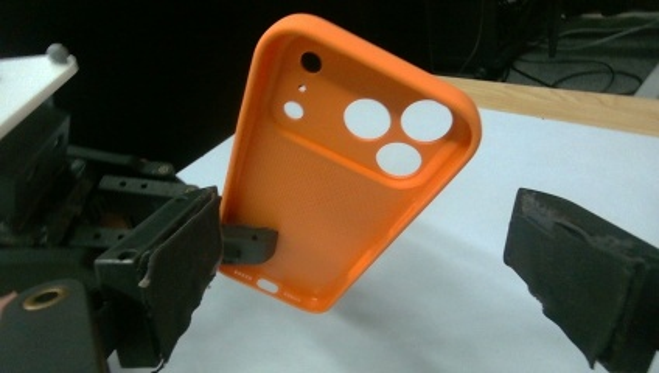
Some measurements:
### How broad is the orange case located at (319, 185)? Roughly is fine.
approx. 8 centimetres

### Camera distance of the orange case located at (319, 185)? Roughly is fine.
approx. 14 centimetres

